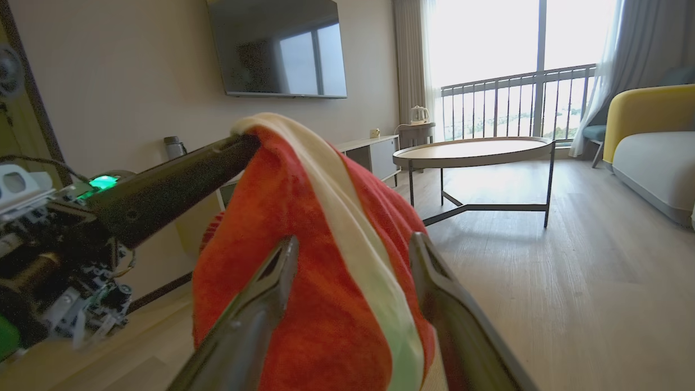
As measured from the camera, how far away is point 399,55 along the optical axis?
3.227 metres

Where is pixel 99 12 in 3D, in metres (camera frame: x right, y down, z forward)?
(-0.949, -0.699, 1.019)

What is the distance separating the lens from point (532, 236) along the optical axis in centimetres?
132.4

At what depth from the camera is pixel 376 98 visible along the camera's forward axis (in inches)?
115.02

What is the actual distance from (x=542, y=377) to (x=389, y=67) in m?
3.144

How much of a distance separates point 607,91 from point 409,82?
1871 millimetres

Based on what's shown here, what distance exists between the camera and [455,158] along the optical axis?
115.9 cm

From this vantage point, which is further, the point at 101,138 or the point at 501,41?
the point at 501,41

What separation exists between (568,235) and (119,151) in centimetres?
201.2

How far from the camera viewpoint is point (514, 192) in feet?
6.338

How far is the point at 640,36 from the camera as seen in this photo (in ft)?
7.131

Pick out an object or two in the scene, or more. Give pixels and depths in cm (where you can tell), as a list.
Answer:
- cloth (329, 287)
- wall television (277, 46): 165.4 cm

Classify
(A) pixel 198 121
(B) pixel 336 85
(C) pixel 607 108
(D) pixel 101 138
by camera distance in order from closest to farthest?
(D) pixel 101 138 → (A) pixel 198 121 → (B) pixel 336 85 → (C) pixel 607 108

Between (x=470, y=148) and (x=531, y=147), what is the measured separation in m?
0.253

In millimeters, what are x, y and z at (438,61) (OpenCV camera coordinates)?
(1073, -1576, 3229)

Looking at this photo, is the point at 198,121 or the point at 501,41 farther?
the point at 501,41

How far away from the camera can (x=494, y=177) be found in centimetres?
237.6

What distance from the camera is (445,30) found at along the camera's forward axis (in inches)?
121.80
